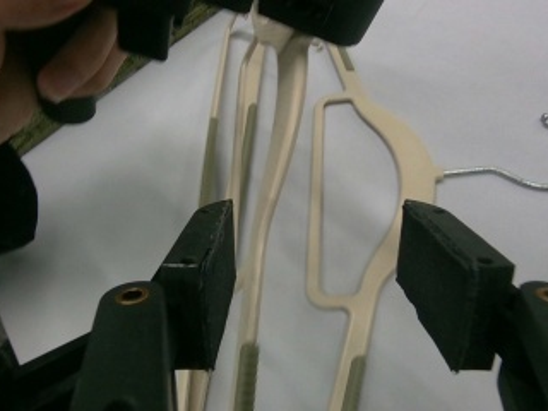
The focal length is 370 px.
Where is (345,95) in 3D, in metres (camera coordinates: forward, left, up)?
(0.262, -0.050, 0.078)

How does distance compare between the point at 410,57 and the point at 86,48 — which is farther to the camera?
the point at 410,57

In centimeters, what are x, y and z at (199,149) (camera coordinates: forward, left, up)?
(27.2, 5.4, 4.1)

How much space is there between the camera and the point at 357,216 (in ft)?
0.683

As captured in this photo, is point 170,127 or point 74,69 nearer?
point 74,69

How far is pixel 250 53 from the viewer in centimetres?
32.4

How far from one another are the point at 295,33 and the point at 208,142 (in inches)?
5.78

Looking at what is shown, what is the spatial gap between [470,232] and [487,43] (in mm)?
239

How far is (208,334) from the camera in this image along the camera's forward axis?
0.075 meters

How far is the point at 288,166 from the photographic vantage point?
239 millimetres

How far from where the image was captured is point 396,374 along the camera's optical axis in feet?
0.523

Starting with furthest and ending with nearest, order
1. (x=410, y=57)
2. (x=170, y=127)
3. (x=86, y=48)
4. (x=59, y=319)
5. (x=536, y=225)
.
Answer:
(x=170, y=127)
(x=410, y=57)
(x=59, y=319)
(x=536, y=225)
(x=86, y=48)

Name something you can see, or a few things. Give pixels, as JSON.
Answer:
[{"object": "cream hanger", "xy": [401, 161]}]

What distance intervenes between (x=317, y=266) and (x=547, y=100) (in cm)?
17.3

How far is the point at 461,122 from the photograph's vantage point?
0.226 metres

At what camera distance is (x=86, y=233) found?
0.254 meters

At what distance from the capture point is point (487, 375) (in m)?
0.150

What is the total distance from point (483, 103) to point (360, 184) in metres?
0.097
